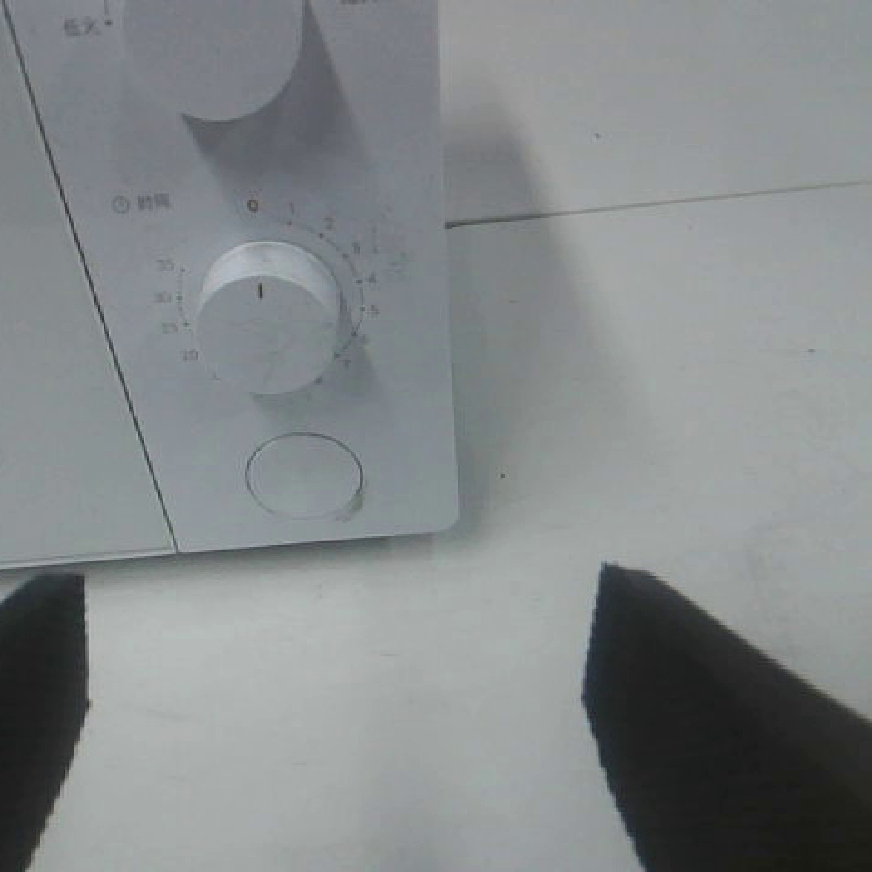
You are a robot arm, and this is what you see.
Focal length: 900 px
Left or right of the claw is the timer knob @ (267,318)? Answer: left
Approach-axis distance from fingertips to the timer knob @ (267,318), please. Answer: 4.5 in
